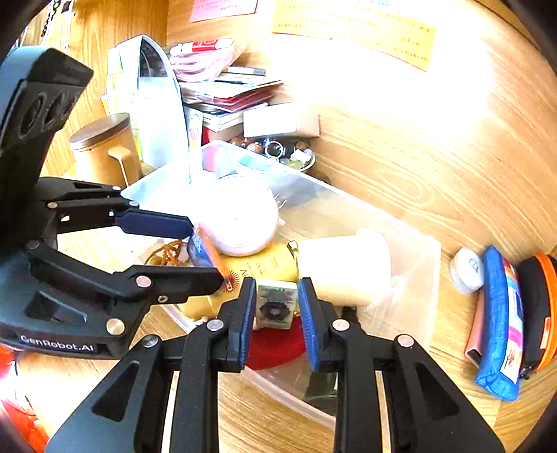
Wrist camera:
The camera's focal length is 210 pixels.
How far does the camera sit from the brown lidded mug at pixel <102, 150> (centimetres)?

16.7 cm

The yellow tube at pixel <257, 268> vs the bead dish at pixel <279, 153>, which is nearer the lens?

the yellow tube

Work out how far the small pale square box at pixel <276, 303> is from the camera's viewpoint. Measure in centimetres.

12.4 cm

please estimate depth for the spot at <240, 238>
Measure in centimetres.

15.8 cm

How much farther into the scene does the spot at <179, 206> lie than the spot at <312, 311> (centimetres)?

11.0 cm

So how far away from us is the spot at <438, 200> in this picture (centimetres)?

22.0 cm

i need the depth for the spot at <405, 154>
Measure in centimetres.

21.8 cm

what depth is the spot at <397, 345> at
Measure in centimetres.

6.2 cm

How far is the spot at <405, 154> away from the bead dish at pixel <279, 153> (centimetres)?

15.8 cm

